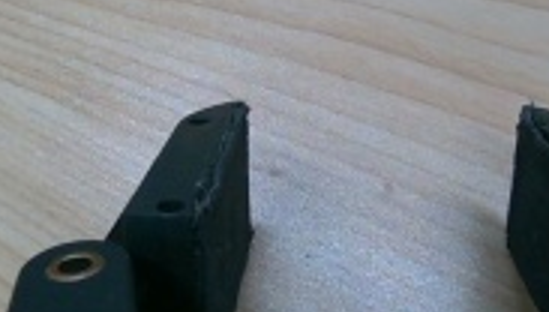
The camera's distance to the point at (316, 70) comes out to 5.1 in.
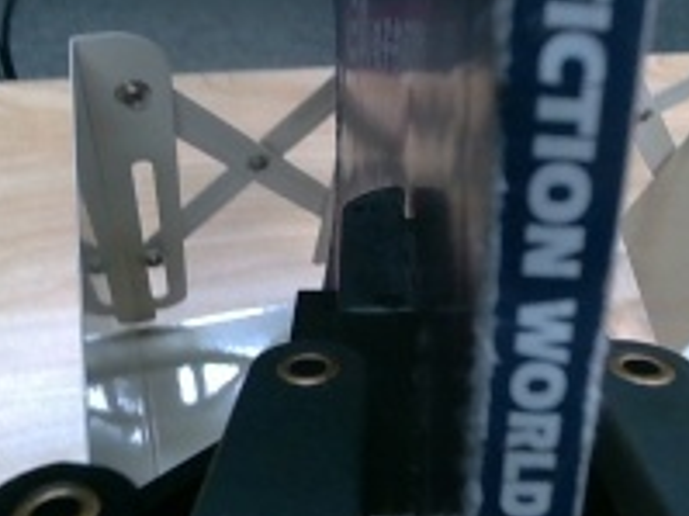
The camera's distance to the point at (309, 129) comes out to 9.9 in.
